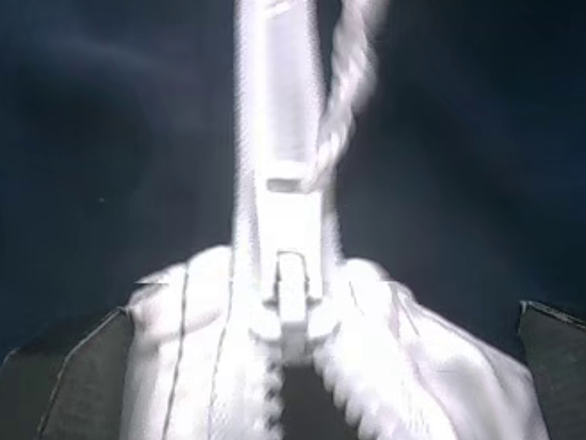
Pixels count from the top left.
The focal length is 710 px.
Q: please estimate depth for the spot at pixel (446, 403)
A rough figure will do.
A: The camera is 9cm from the spot at pixel (446, 403).
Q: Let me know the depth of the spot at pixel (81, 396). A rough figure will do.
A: It's 7cm away.
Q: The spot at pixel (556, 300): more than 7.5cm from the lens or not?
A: Yes
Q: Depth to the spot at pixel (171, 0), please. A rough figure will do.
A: Depth: 12cm.
